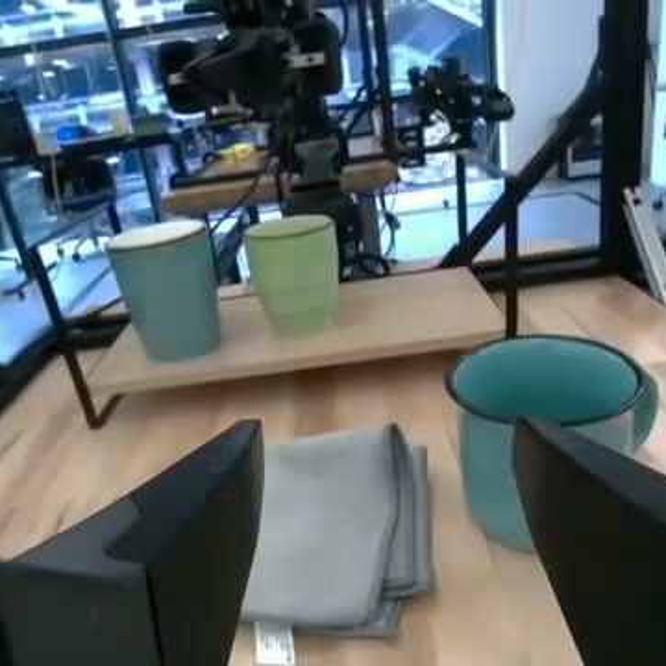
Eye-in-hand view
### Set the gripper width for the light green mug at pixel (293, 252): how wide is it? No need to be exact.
79 mm

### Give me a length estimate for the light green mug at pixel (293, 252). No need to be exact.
120 mm

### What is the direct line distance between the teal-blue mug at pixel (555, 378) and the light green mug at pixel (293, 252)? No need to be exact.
262 mm

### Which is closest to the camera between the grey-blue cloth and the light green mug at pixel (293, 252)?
the grey-blue cloth

